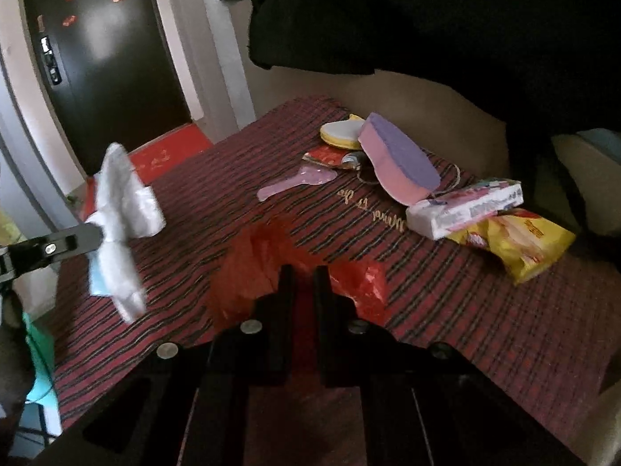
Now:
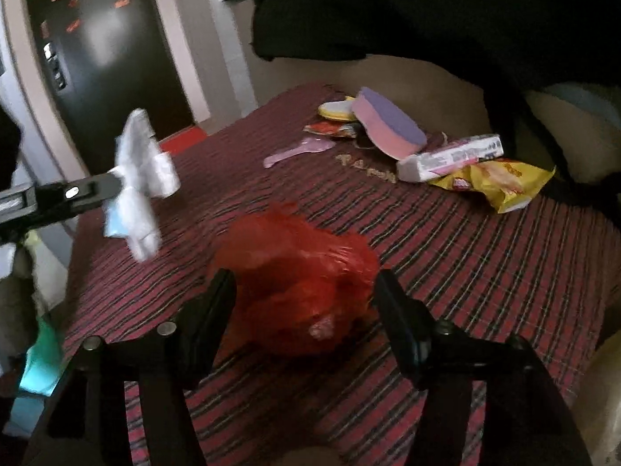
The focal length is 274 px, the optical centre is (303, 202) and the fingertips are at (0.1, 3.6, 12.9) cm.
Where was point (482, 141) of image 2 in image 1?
[502, 190]
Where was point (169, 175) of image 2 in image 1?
[153, 213]
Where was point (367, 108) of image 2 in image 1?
[375, 143]
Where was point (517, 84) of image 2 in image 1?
[544, 126]
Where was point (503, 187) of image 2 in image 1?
[523, 253]
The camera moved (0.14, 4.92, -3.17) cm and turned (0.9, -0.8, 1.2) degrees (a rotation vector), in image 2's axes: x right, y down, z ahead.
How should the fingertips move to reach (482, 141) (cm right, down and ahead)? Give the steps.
Same point in image 1: (502, 190)
Lens distortion: too large to triangulate
Estimated depth ≈ 22.0 cm
Right of the camera ≈ 17.4 cm
Down from the camera ≈ -6.0 cm
Offset = (right, down, depth) − fingertips = (17.4, -6.0, 22.0) − (0.1, 3.6, 12.9) = (17.3, -9.6, 9.1) cm
Between the fingers? no
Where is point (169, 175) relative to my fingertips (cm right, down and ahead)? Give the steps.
Same point in image 1: (153, 213)
Lens distortion: too large to triangulate
Estimated depth ≈ 21.9 cm
Right of the camera ≈ -11.8 cm
Down from the camera ≈ -2.4 cm
Offset = (right, down, depth) − fingertips = (-11.8, -2.4, 21.9) − (0.1, 3.6, 12.9) = (-11.9, -6.0, 9.0) cm
Between the fingers? no
